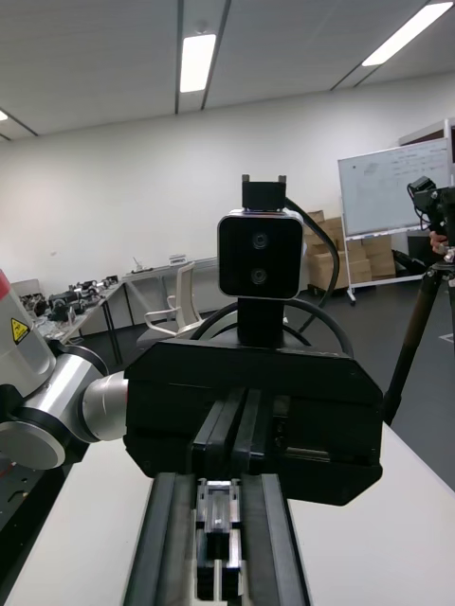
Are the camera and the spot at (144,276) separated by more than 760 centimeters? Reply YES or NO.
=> NO
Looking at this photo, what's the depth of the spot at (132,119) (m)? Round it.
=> 4.50 meters
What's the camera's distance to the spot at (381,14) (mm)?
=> 3238 millimeters
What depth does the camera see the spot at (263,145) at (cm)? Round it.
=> 466 centimeters
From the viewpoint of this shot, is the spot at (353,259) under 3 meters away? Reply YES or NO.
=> NO
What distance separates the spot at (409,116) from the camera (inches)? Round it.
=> 186 inches
